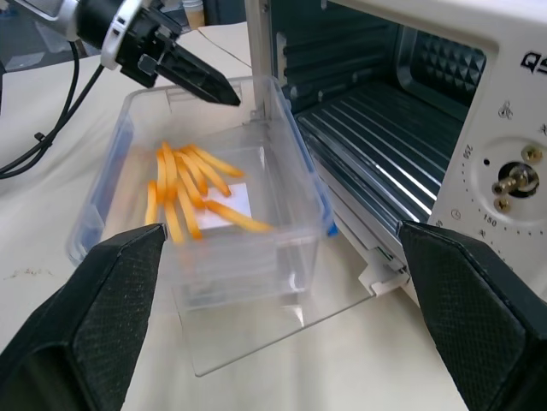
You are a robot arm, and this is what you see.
How far back from the lens is the point at <348, 395> (inches)? No need to be exact.
Answer:
8 in
Distance of the point at <294, 311> from the lens (inches)? No need to be exact.
Answer:
10 in
Please tell me the depth of the point at <396, 210> as seen from the camera. Use inches. No need to be exact.
Answer:
10 in
